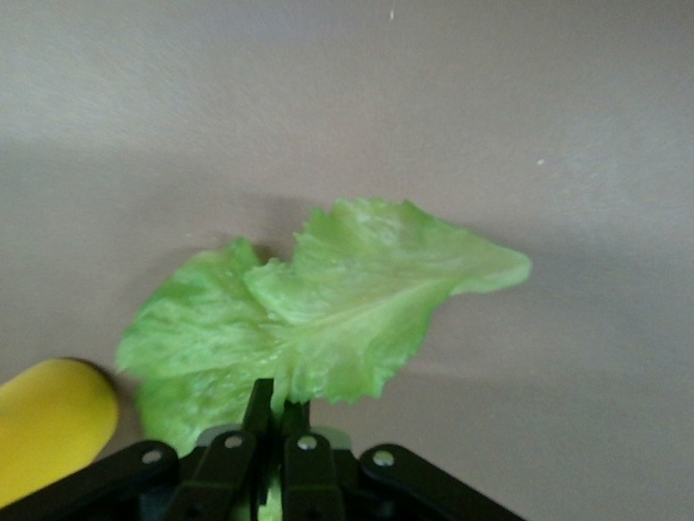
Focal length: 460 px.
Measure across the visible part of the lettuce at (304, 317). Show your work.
Real size ≈ 14.5 cm
Endpoints: (142, 379), (495, 246)
Size in pixels = √((495 − 142)² + (379 − 246)²) = 377 px
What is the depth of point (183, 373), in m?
0.171
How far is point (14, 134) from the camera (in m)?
0.191
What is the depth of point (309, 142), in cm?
18.5
